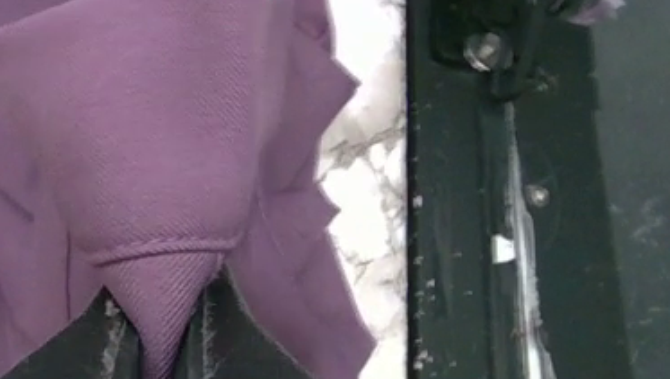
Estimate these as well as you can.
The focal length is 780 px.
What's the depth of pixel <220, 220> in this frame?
It's 10.7 cm away.

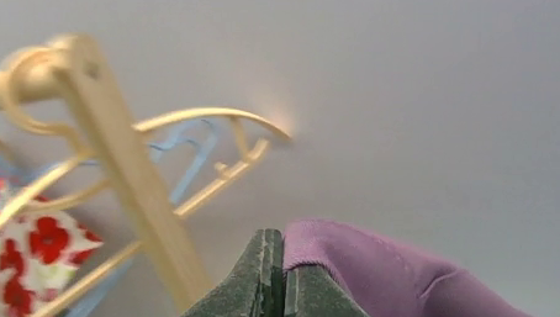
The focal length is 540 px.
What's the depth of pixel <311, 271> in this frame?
It's 10.7 cm away.

